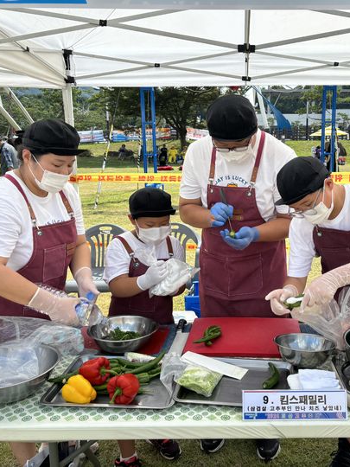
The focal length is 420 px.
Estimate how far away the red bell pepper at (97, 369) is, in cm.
172.1
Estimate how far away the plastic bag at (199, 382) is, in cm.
168.4
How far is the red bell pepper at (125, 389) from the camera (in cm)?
162.3
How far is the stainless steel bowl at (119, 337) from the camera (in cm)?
222.3
